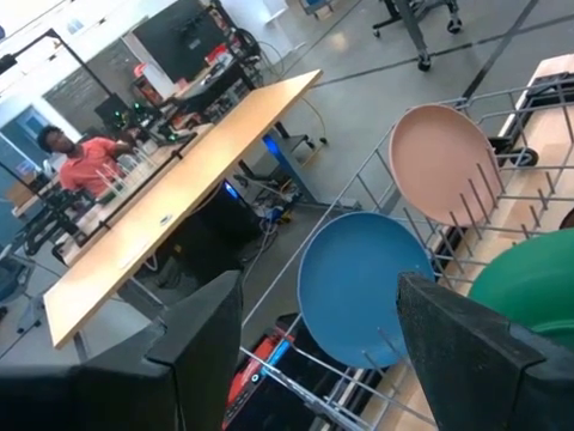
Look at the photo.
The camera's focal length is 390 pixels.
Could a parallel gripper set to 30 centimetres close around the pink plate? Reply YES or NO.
YES
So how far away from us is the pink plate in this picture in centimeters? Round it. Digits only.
60
